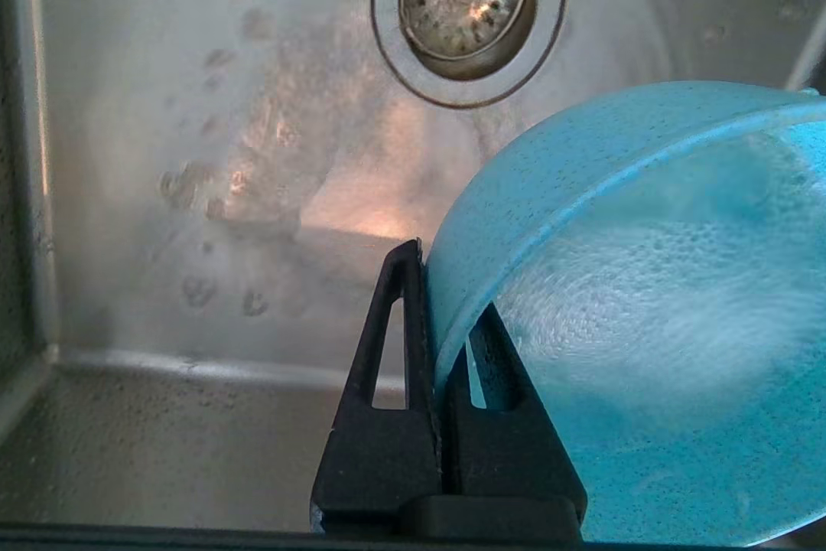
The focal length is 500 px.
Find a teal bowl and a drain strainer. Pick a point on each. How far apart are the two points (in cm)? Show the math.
Teal bowl: pixel (706, 402), depth ≈ 17.2 cm
Drain strainer: pixel (464, 48), depth ≈ 31.1 cm
Offset across the image ≈ 19.7 cm
Depth offset = 31.1 - 17.2 = 13.9 cm
Straight-line distance = sqrt(offset across the image^2 + depth offset^2) = sqrt(19.7^2 + 13.9^2) = 24.1 cm
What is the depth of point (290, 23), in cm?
29.4
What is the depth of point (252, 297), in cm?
34.4
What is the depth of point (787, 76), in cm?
33.6
